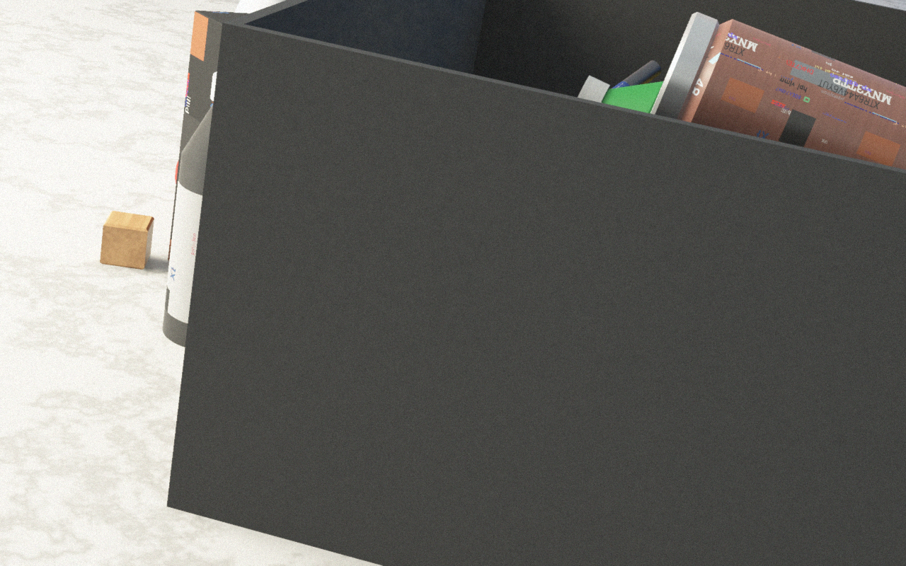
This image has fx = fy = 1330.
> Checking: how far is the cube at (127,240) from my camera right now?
84.3 centimeters
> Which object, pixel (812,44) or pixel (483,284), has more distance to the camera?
pixel (812,44)
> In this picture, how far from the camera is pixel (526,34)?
109.4 centimeters
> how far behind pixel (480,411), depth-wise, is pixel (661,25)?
51.8 centimeters
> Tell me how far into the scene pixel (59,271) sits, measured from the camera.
82.6 centimeters
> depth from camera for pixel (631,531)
55.5 centimeters
